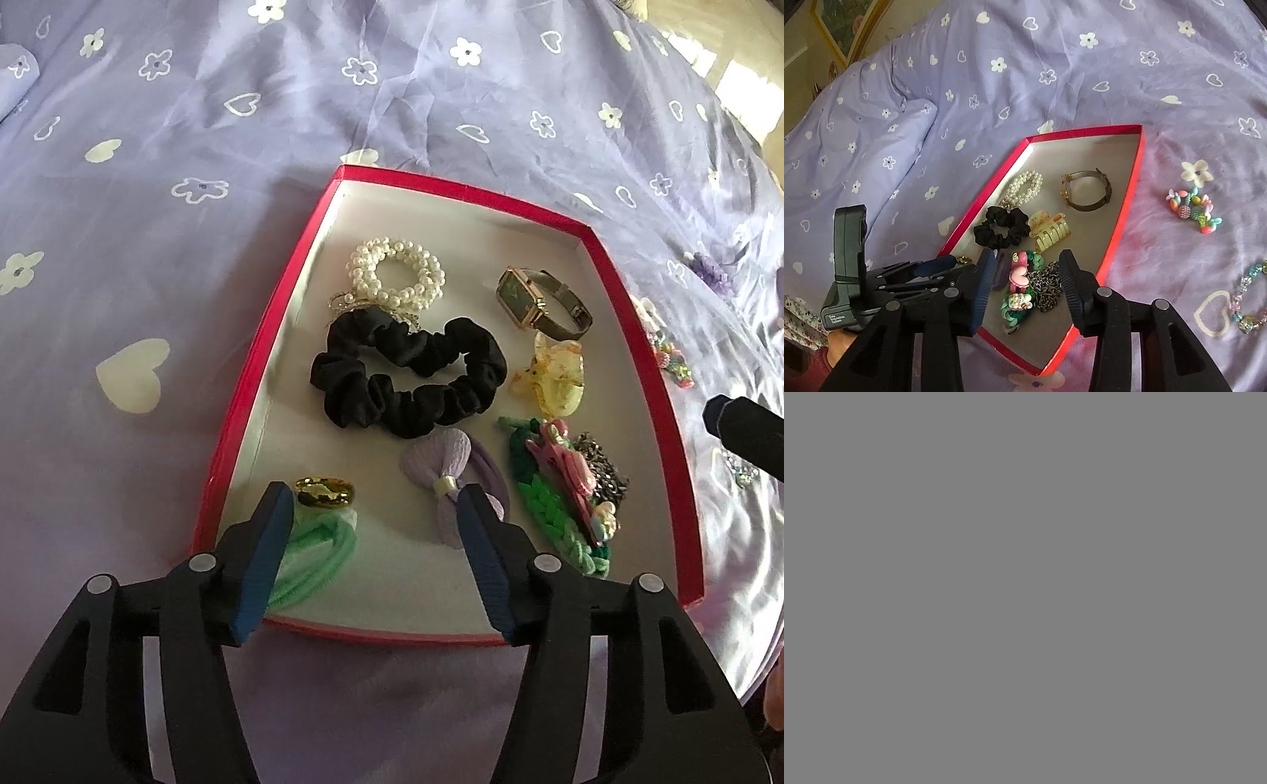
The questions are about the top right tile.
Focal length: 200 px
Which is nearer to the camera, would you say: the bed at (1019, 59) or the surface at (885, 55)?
The bed at (1019, 59) is nearer the lens.
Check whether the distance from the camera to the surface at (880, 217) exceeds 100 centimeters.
no
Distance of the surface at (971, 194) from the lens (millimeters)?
Somewhere near 342 millimeters.
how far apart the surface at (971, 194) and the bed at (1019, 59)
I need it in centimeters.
35.7 centimeters
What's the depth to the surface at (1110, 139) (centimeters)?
Roughly 25.6 centimeters from the viewpoint.
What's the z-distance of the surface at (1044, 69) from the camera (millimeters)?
Close to 415 millimeters.
